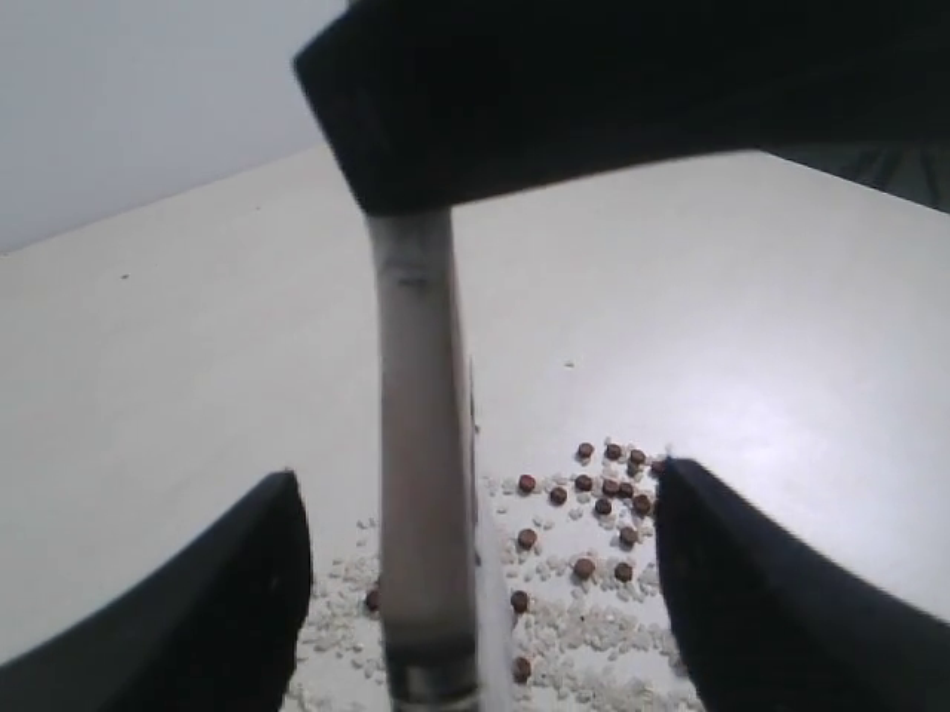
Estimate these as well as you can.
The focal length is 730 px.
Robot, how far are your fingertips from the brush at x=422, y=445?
Around 0.038 m

